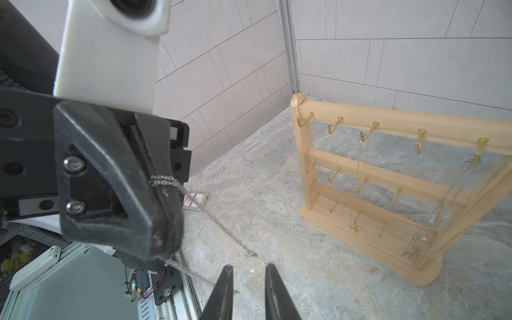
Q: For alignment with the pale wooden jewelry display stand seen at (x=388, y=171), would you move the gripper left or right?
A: right
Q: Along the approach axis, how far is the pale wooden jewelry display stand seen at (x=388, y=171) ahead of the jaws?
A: about 6.5 inches
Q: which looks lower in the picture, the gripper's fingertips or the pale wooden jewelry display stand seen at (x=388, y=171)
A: the gripper's fingertips
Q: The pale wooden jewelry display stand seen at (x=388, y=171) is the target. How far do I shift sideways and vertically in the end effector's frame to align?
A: 7.8 inches to the right; 1.1 inches down
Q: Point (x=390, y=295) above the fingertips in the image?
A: no
